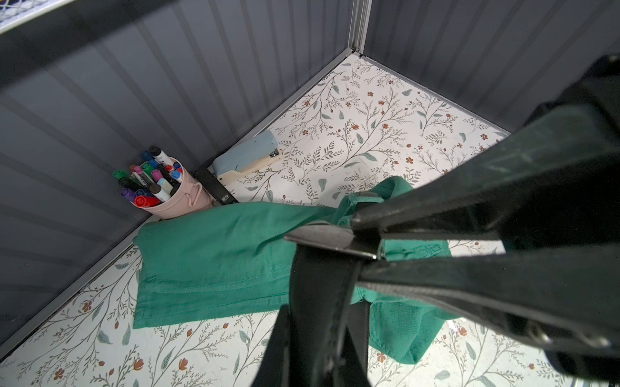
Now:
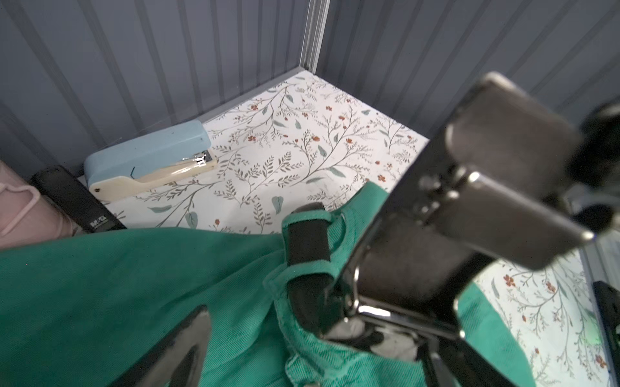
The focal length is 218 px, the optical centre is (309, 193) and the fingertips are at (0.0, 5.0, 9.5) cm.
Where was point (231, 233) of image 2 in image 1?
[292, 205]
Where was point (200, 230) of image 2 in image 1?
[274, 203]
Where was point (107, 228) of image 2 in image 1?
[229, 201]
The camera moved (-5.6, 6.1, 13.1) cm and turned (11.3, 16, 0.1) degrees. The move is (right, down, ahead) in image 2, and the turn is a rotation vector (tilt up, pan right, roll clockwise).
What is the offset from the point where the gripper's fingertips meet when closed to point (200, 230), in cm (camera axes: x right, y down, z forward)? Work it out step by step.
Same point in image 1: (274, 203)
Lens distortion: small, but non-square pixels can throw off triangulation
Depth by eye ≈ 26.0 cm
Right of the camera ≈ -13.1 cm
Down from the camera ≈ 4.2 cm
Offset = (right, down, depth) - fingertips = (-13.1, 4.2, 26.0) - (0.0, 5.0, 9.5) = (-13.1, -0.8, 16.5) cm
If I closed now, would that point be between the fingertips? no
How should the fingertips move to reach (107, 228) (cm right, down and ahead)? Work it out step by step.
Same point in image 1: (229, 201)
Lens distortion: small
With the camera's turn undone = (229, 201) rotated by (-11.3, -16, -0.1) degrees = (146, 251)
Disparity in x = 146 - 107 = 39 px
Pixels from centre = 146 - 309 = -163 px
Depth = (focal length · move right - pixels from centre · move ahead) / disparity = (218 · (-5.6) - (-163) · 13.1) / 39 = (-1220.8 - (-2135.3)) / 39 = 914.5 / 39 = 23.4 cm
Right of the camera ≈ -21.8 cm
Down from the camera ≈ 3.5 cm
Offset = (right, down, depth) - fingertips = (-21.8, 3.5, 23.4) - (0.0, 5.0, 9.5) = (-21.8, -1.5, 13.9) cm
If I closed now, would that point be between the fingertips? no
